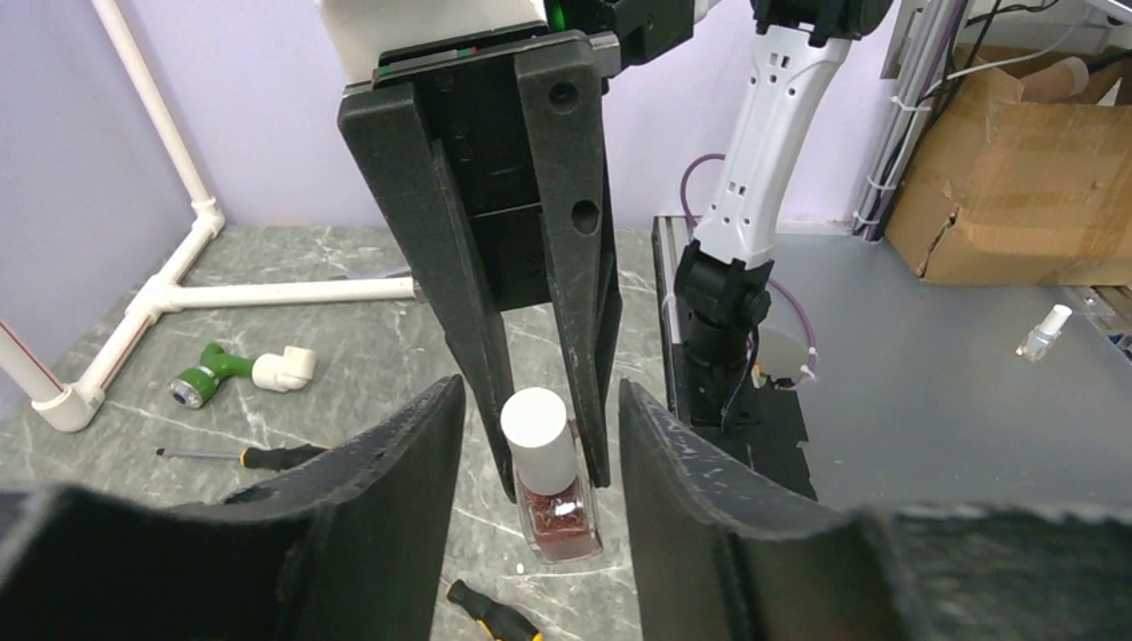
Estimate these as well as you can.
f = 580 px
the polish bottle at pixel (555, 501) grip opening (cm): 1.9
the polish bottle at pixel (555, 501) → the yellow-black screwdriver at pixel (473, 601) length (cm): 33.5
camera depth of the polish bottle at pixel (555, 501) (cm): 15.5
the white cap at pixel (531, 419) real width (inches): 0.6
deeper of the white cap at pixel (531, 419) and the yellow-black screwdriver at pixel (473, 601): yellow-black screwdriver
